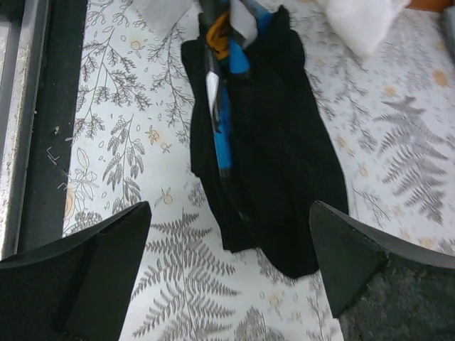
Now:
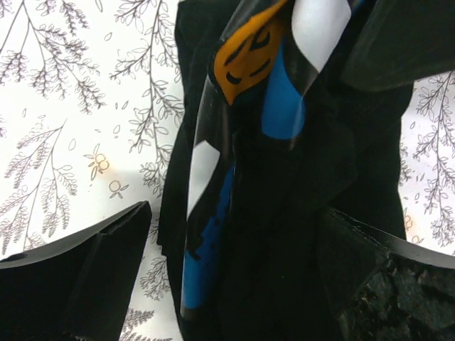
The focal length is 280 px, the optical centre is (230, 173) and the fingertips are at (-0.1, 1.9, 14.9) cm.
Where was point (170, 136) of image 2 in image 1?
[188, 114]
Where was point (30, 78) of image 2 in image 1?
[111, 98]
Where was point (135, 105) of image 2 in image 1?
[166, 102]
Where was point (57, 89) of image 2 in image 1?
[125, 101]
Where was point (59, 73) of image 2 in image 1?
[125, 93]
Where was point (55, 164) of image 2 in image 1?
[131, 139]
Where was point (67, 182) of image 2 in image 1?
[139, 147]
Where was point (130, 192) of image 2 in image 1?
[173, 148]
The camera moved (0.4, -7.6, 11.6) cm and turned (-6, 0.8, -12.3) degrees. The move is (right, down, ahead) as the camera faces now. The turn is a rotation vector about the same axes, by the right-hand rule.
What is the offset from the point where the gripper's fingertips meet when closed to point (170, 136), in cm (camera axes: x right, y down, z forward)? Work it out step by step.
Match in image 1: (188, 114)
Lens distortion: small
Without the rotation = (188, 114) rotated by (6, -0.8, 12.3) degrees = (200, 74)
Parallax in y = 74 - 136 = -62 px
Pixels from centre = 74 - 173 = -99 px
Depth = (focal length * move down - pixels from centre * move ahead) / parallax = (280 * (-7.6) - (-99) * 11.6) / (-62) = (-2128 - (-1148.4)) / (-62) = -979.6 / (-62) = 15.8 cm
Right of the camera = (x - centre x) * depth / focal length = (170 - 230) * 15.8 / 280 = -3.4 cm
Down from the camera = (y - centre y) * depth / focal length = (136 - 173) * 15.8 / 280 = -2.1 cm
Offset = (right, down, depth) - fingertips = (-3.4, -2.1, 15.8) - (-0.1, 1.9, 14.9) = (-3.3, -4.0, 0.9) cm
If I closed now, would that point be between the fingertips? no
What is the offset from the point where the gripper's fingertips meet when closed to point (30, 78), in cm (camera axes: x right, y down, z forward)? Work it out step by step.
Match in image 1: (111, 98)
Lens distortion: small
Without the rotation = (111, 98) rotated by (6, -0.8, 12.3) degrees = (124, 40)
Parallax in x = 124 - 30 = 94 px
Pixels from centre = 124 - 230 = -106 px
Depth = (focal length * move right - pixels from centre * move ahead) / parallax = (280 * 0.4 - (-106) * 11.6) / 94 = (112 - (-1229.6)) / 94 = 1341.6 / 94 = 14.3 cm
Right of the camera: about -10.4 cm
Down from the camera: about -5.0 cm
Offset = (right, down, depth) - fingertips = (-10.4, -5.0, 14.3) - (-0.1, 1.9, 14.9) = (-10.3, -6.9, -0.6) cm
If I closed now, would that point be between the fingertips? no
